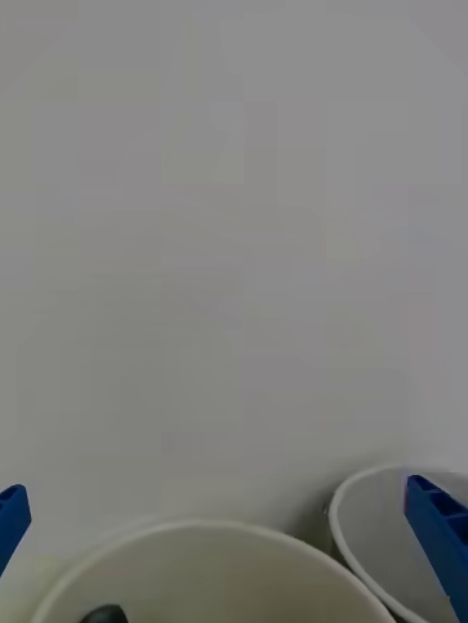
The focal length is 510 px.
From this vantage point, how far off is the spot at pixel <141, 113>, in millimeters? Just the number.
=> 298
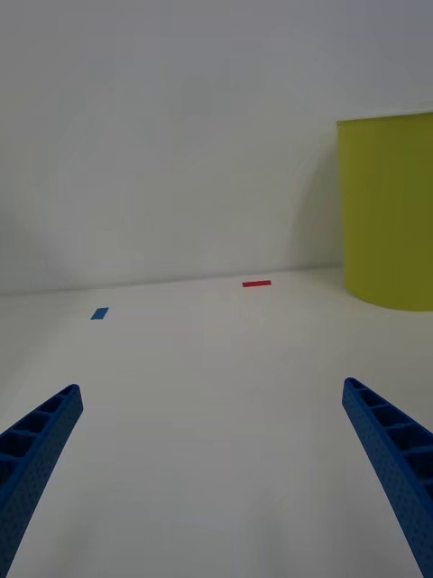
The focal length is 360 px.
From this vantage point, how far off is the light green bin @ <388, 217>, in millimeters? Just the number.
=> 403
